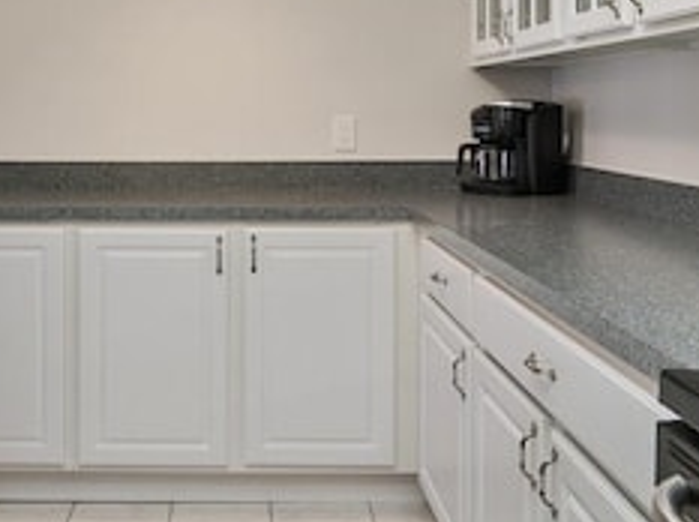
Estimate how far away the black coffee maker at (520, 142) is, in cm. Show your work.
Endpoints: (458, 147), (570, 147)
Physical size ~ 35.4 cm
Size in pixels = 570 - 458 = 112 px
Focal length ~ 950 px
Distance from the camera = focal length * physical size / size in pixels = 950 * 35.4 / 112 = 300.3 cm
